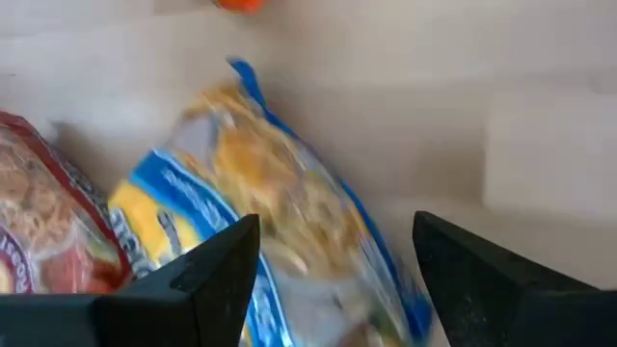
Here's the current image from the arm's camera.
From this vantage point, how far off is the surface at (73, 146) (mm)? Answer: Approx. 208 millimetres.
Find out if the blue packet near (280, 212) is farther than 81 millimetres from the camera
Answer yes or no. Answer: Yes.
How far is the surface at (61, 326) from where the picture was taken (mm)? Answer: Approx. 36 millimetres.
In the actual world, the surface at (406, 193) is how far from the blue packet near (280, 212) (mm)? Answer: Approx. 54 millimetres.
Assess if the surface at (487, 123) is at a larger distance from the camera than the surface at (24, 197). Answer yes or no. Answer: No.
I need to know: is the surface at (351, 58) nearer the camera than the surface at (47, 104) is? Answer yes or no. Answer: Yes.
